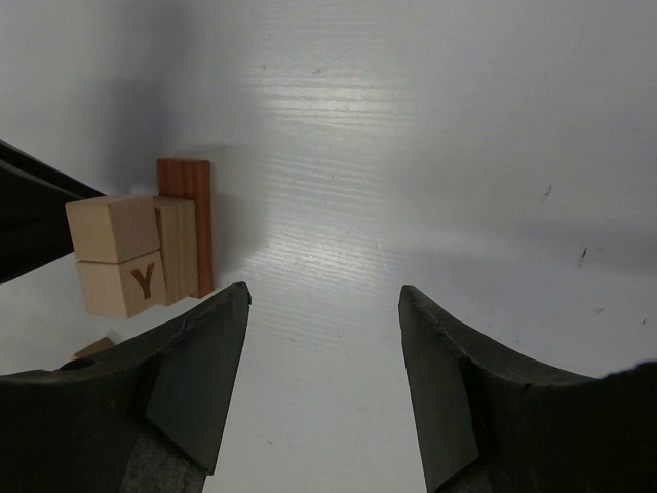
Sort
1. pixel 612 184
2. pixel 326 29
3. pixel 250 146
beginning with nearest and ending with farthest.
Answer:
pixel 612 184 < pixel 326 29 < pixel 250 146

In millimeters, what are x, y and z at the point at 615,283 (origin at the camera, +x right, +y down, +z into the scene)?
(136, 19, 195)

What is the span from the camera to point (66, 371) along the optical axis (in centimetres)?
7.2

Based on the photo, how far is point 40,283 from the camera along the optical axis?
0.337m

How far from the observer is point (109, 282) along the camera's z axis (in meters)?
0.203

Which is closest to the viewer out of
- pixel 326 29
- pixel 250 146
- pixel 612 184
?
pixel 612 184

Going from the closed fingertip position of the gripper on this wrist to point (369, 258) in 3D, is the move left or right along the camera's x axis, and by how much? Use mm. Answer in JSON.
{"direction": "right", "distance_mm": 24}

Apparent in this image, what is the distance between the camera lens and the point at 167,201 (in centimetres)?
23.7

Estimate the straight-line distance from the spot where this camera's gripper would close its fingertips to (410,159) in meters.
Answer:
0.099

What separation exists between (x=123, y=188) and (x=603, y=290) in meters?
0.300

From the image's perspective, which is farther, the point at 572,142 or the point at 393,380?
the point at 393,380

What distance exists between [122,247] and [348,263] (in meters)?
0.121

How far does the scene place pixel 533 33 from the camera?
18.0 centimetres

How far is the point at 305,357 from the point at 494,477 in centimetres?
20.9

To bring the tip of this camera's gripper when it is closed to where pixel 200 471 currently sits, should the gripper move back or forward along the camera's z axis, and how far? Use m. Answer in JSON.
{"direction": "back", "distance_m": 0.049}

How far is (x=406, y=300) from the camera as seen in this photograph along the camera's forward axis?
0.445 ft

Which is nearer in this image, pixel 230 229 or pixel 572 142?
pixel 572 142

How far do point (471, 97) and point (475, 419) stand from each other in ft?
0.554

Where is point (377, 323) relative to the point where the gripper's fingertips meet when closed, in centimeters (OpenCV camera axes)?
(3.0, 2.9, 9.3)

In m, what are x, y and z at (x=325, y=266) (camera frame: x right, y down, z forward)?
(-0.007, 0.013, 0.244)

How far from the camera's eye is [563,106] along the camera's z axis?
18.3 centimetres

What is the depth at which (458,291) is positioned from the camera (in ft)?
0.726

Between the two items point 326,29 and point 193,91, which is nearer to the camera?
point 326,29

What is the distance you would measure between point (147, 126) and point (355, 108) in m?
0.142

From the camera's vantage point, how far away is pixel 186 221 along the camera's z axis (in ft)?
0.787

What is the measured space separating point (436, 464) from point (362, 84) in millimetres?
179

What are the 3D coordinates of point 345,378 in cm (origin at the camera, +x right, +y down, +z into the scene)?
(0.6, 8.6, 26.0)
